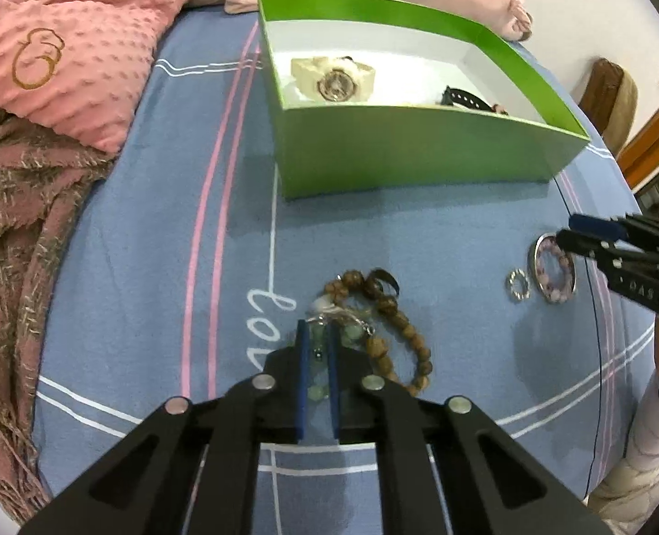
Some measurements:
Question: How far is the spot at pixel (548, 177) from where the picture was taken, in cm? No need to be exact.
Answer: I'd estimate 21 centimeters.

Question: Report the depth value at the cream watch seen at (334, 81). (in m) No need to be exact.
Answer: It's roughly 0.18 meters from the lens.

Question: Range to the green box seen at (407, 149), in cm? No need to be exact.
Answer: That's 14 centimeters.

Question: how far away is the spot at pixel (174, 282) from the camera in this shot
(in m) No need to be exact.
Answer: Roughly 0.14 meters from the viewpoint.

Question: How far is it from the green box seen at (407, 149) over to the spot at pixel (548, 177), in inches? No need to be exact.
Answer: The distance is about 8 inches.

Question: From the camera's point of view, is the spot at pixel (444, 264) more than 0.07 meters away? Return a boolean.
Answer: True

